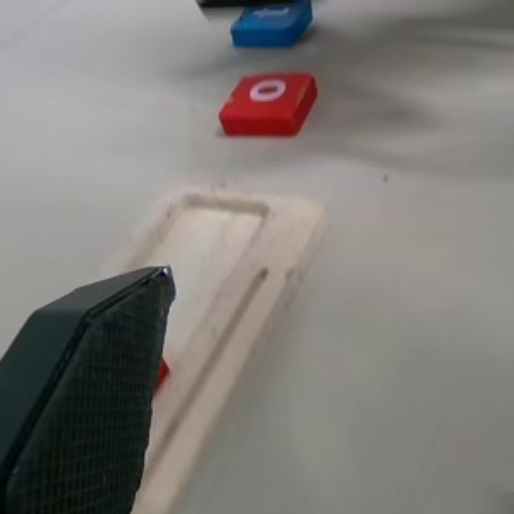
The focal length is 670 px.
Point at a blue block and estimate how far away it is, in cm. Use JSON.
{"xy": [268, 24], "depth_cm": 28.6}
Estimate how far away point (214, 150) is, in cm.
24.6
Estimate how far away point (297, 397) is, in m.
0.161
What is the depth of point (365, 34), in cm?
28.7
